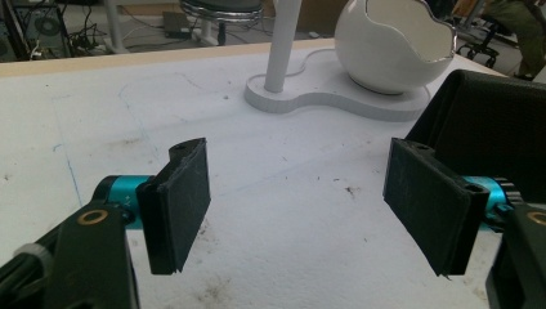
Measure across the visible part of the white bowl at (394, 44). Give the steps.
True span ≈ 13.6 cm
Edges: (335, 46), (453, 46)
Span in pixels = 453 − 335 = 118 px
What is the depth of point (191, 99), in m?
0.279
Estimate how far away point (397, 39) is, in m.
0.268
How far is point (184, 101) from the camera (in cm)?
27.4
